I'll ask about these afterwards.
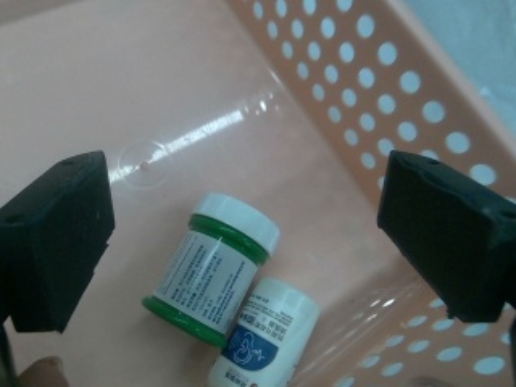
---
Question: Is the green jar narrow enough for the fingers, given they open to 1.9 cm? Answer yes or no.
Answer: no

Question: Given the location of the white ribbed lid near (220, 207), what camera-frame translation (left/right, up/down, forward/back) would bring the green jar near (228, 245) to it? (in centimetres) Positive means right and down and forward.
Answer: (-0.3, -1.5, 0.4)

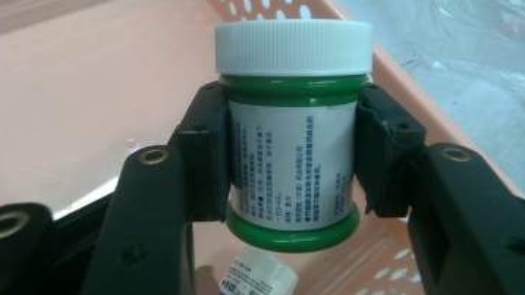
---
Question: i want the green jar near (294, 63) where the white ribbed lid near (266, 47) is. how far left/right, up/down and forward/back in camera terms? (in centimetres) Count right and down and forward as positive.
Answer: (-0.7, -0.4, 0.1)

